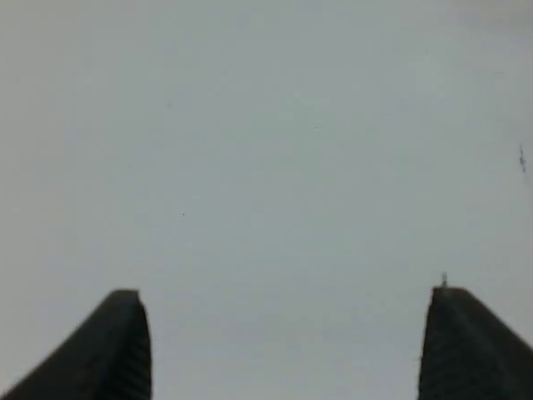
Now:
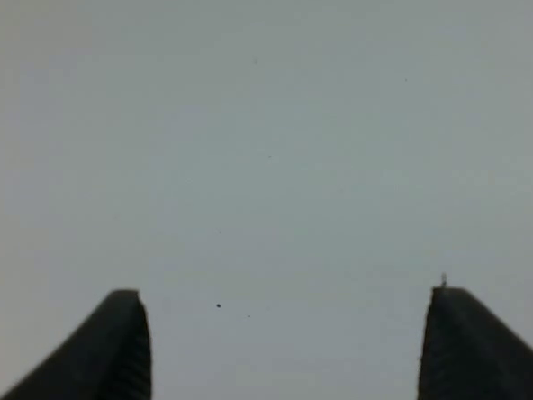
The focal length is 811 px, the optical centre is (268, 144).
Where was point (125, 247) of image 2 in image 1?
[38, 317]
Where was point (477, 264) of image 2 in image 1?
[375, 330]
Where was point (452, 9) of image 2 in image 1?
[359, 45]
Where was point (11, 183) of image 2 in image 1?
out of view
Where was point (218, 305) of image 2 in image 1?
hidden
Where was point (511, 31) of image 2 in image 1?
[415, 71]
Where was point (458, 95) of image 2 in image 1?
[363, 143]
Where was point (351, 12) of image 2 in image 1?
[262, 47]
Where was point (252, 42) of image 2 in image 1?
[163, 81]
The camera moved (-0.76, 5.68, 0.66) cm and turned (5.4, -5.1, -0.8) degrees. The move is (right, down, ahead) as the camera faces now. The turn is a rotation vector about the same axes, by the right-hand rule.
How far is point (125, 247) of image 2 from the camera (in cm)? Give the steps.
Same point in image 1: (38, 317)
Lens distortion: small
Corrected for the turn = (38, 317) rotated by (-5.4, 5.1, 0.8) degrees = (107, 391)
Parallax in y = 391 - 247 = 144 px
Pixels from centre = 391 - 144 = 247 px
Depth = (focal length · move down - pixels from centre · move ahead) / parallax = (811 · 5.68 - 247 · 0.66) / 144 = (4606.48 - 163.02) / 144 = 4443.46 / 144 = 30.9 cm
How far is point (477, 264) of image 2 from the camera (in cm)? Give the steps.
Same point in image 1: (375, 330)
Lens distortion: small
Corrected for the turn = (375, 330) rotated by (-5.4, 5.1, 0.8) degrees = (450, 418)
Parallax in y = 418 - 264 = 154 px
Pixels from centre = 418 - 144 = 274 px
Depth = (focal length · move down - pixels from centre · move ahead) / parallax = (811 · 5.68 - 274 · 0.66) / 154 = (4606.48 - 180.84) / 154 = 4425.64 / 154 = 28.7 cm
